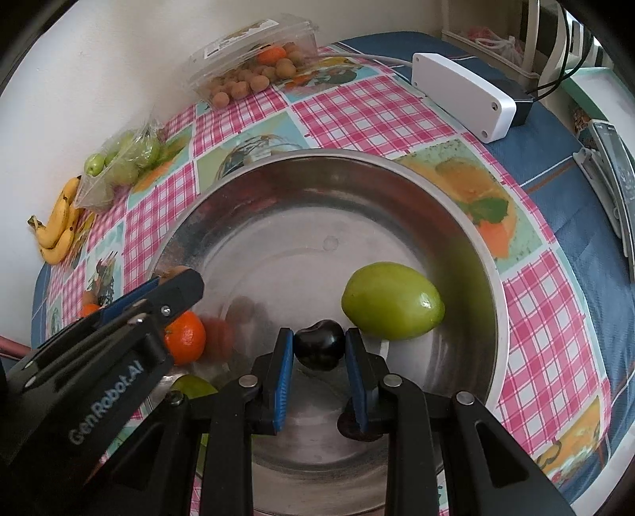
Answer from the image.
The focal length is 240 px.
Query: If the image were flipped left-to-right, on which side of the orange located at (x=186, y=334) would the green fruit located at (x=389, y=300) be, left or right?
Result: Left
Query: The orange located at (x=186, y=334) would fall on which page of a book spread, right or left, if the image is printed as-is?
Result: Left
